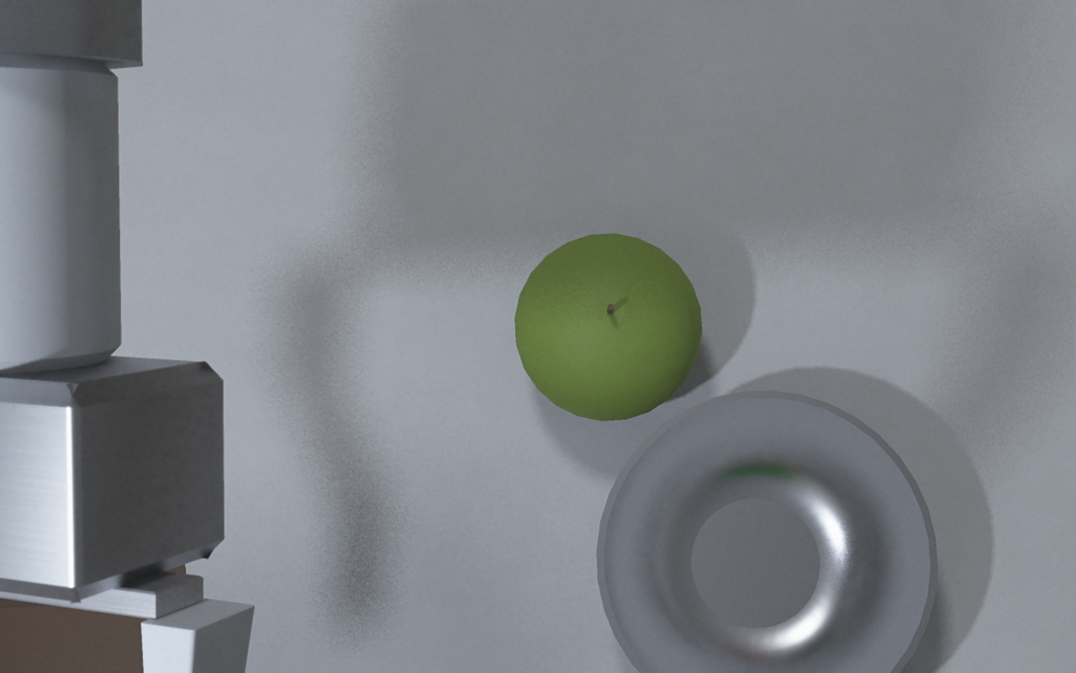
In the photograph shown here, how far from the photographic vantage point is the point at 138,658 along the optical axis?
729mm

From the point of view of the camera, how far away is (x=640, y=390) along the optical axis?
68.7 cm

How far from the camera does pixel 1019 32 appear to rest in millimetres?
768

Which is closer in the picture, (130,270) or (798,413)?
(798,413)

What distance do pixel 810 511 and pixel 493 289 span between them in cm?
16.5

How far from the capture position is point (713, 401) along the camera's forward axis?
698 millimetres

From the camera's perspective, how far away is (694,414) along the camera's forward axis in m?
0.698

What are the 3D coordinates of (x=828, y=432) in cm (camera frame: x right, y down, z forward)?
(11.9, 3.9, 71.0)

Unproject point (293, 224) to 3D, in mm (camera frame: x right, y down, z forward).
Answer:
(-107, -49, 759)

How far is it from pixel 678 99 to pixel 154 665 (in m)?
0.461

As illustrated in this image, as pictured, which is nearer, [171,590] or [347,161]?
[171,590]

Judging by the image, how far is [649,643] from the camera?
0.701m

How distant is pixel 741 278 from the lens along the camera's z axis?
2.467 ft

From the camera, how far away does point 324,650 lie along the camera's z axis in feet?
2.392

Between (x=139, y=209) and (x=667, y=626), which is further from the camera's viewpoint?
(x=139, y=209)

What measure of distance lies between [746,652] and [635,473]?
91 mm

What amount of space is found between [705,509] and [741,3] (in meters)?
0.225
